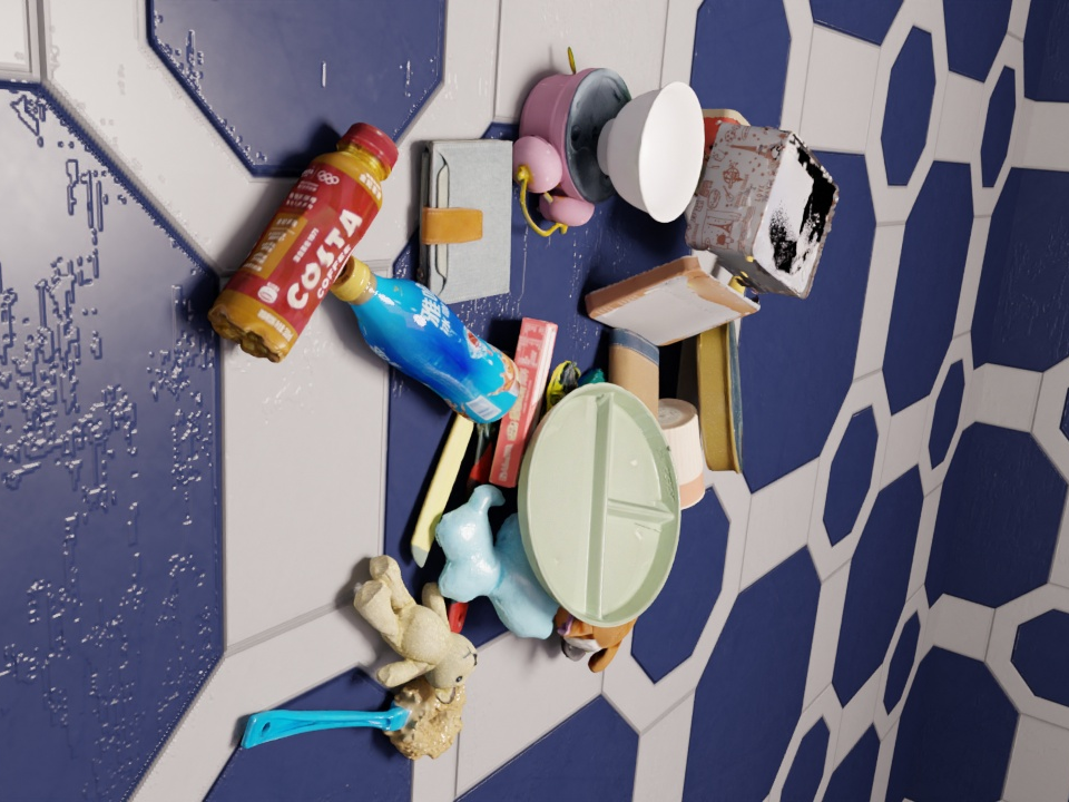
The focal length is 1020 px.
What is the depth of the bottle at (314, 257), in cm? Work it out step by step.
Edges: (383, 131), (240, 347)
Physical size ~ 17.6 cm
Size in pixels = sqrt((383 - 240)**2 + (347 - 131)**2) = 259 px
Distance from the camera = focal length * physical size / size in pixels = 1020 * 17.6 / 259 = 69.3 cm
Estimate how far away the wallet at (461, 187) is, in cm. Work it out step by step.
Edges: (468, 140), (465, 301)
Physical size ~ 13.3 cm
Size in pixels = sqrt((468 - 465)**2 + (301 - 140)**2) = 161 px
Distance from the camera = focal length * physical size / size in pixels = 1020 * 13.3 / 161 = 84.3 cm
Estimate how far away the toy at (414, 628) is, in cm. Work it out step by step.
Edges: (369, 561), (453, 695)
Physical size ~ 13.5 cm
Size in pixels = sqrt((453 - 369)**2 + (695 - 561)**2) = 158 px
Distance from the camera = focal length * physical size / size in pixels = 1020 * 13.5 / 158 = 87.2 cm
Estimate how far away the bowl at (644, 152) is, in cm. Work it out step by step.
Edges: (667, 84), (666, 223)
Physical size ~ 12.2 cm
Size in pixels = sqrt((667 - 666)**2 + (223 - 84)**2) = 139 px
Distance from the camera = focal length * physical size / size in pixels = 1020 * 12.2 / 139 = 89.5 cm
